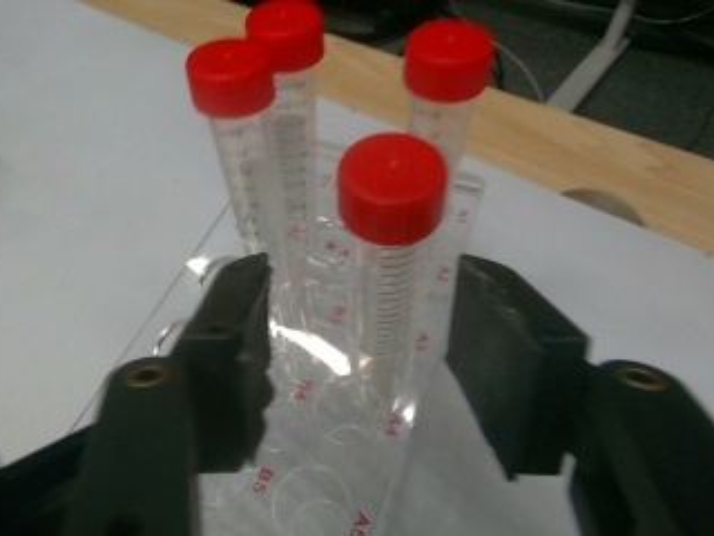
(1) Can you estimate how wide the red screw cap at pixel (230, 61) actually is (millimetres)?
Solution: roughly 19 millimetres
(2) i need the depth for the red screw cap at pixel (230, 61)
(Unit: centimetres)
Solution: Its depth is about 11.4 centimetres.
